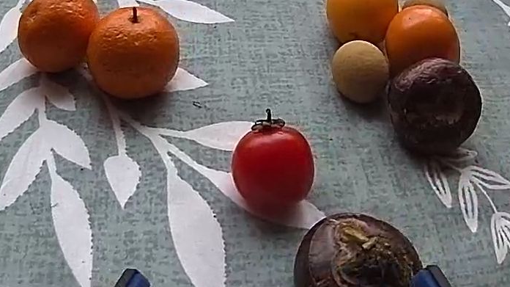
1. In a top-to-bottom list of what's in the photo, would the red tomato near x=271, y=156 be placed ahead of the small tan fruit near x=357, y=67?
no
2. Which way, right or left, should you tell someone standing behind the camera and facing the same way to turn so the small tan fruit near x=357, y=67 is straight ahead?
right
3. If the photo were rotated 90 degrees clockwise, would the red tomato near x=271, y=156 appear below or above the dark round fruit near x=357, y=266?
above
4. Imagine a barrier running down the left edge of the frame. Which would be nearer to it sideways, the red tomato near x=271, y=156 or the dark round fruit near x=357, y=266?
the red tomato
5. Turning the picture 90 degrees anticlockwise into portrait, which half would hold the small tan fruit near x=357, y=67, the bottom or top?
top
